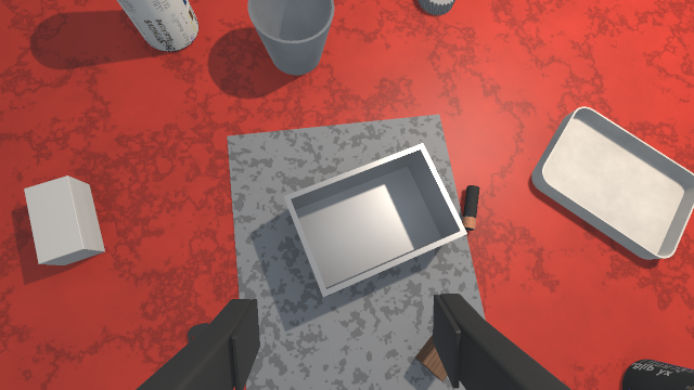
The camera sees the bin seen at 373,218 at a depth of 15.5 inches.
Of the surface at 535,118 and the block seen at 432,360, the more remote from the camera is the surface at 535,118.
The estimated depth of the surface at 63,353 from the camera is 13.5 inches.
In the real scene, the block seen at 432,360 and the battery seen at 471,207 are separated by 6.5 inches, point to point.
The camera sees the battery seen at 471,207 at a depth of 15.5 inches.
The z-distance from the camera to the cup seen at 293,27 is 17.2 inches.
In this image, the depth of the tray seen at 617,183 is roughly 16.9 inches.
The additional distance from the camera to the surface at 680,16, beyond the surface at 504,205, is 3.5 inches.
